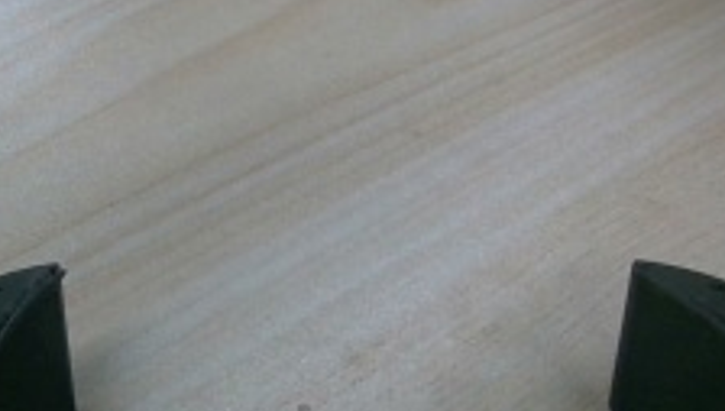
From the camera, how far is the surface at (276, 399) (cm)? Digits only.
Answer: 10.2
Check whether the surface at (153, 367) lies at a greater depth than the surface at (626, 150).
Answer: No.
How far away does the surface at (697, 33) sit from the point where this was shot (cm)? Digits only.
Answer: 15.3
